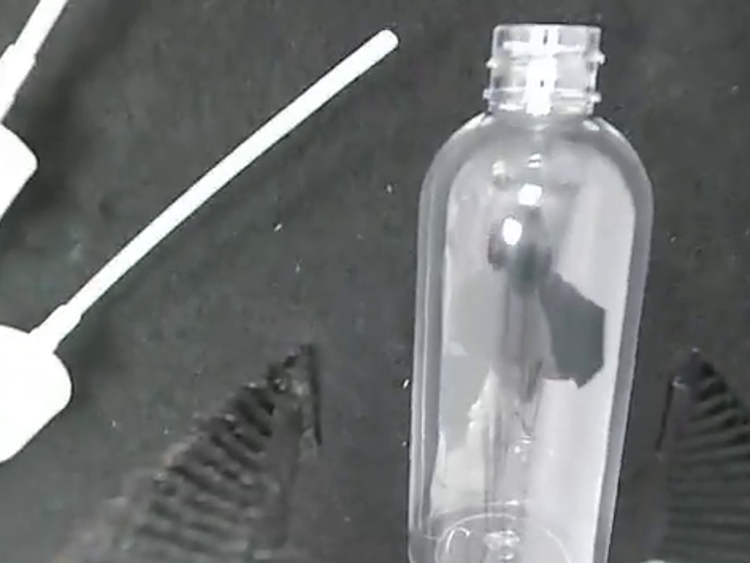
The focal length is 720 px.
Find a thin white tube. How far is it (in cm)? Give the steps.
Location: (381, 45)
Edge pixels: (42, 337), (390, 31)
Size in pixels = sqrt((390 - 42)**2 + (337 - 31)**2) = 463 px
True size ~ 9.3 cm
Distance from the camera = focal length * true size / size in pixels = 720 * 9.3 / 463 = 14.5 cm
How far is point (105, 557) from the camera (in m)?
0.084
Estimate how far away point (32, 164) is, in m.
0.136
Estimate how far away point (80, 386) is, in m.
0.155
